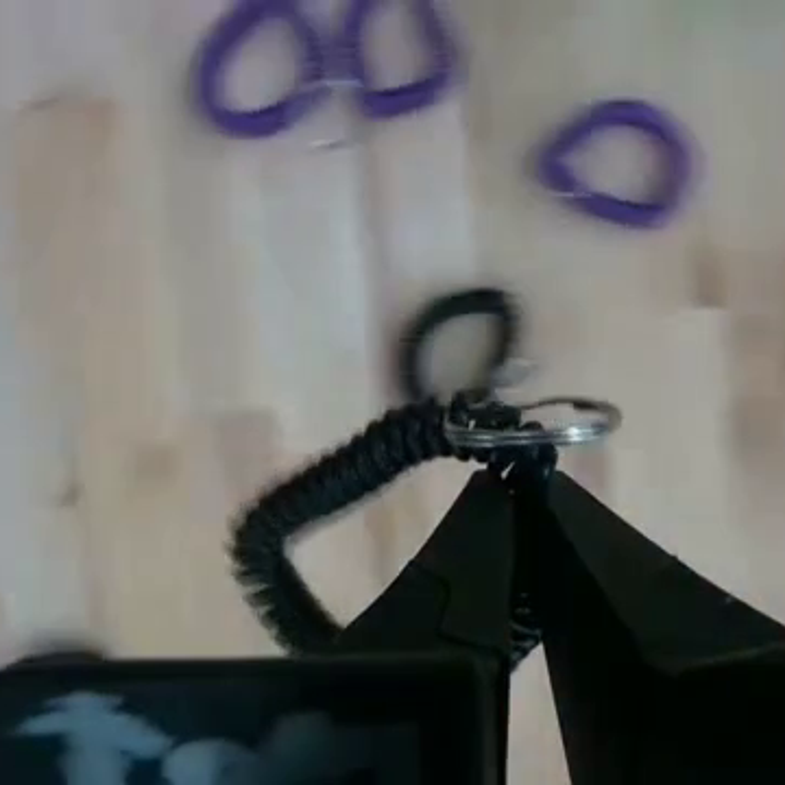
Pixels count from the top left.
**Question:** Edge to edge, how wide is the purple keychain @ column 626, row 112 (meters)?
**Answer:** 0.050 m.

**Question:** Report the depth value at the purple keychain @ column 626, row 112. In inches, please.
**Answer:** 9.9 in.

